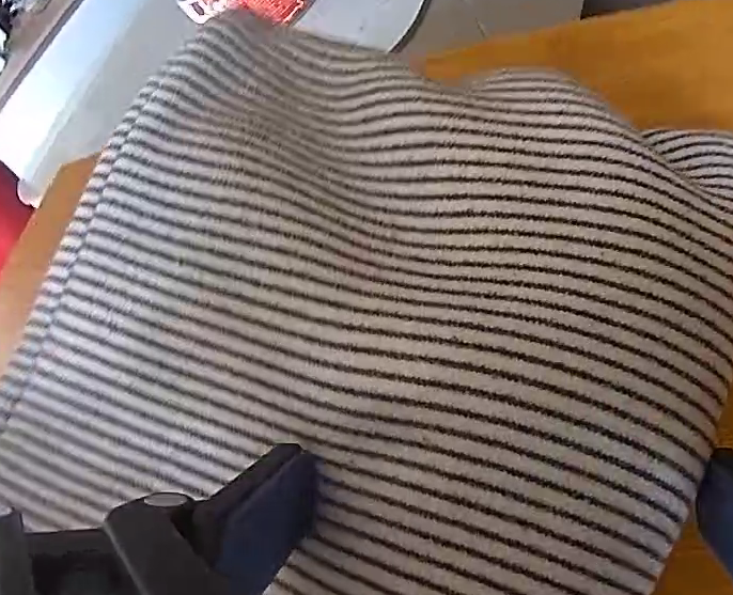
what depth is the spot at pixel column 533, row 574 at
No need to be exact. Approx. 12 cm.
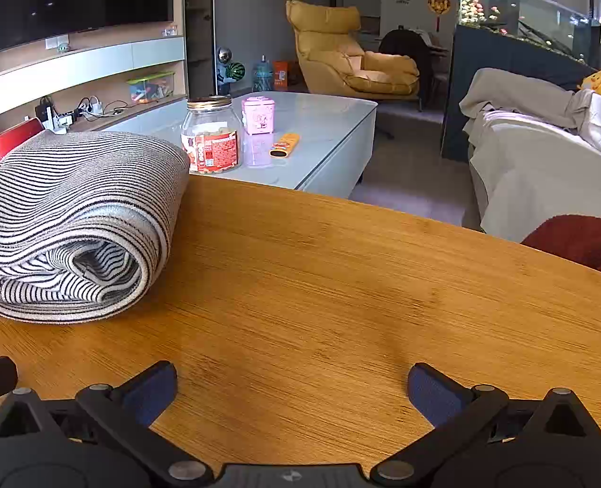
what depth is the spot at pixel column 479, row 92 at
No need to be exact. Approx. 166 cm.
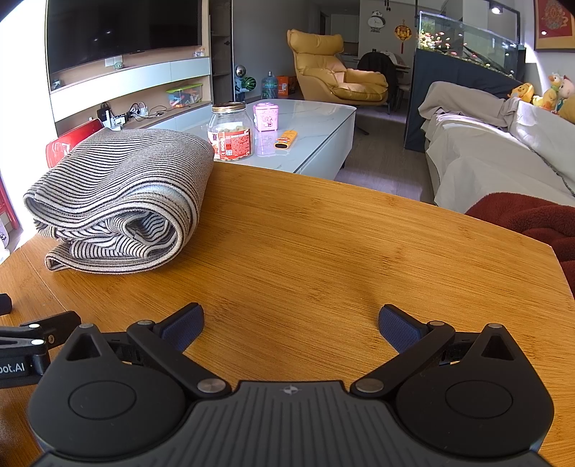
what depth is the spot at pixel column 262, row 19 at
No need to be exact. Approx. 281 cm.
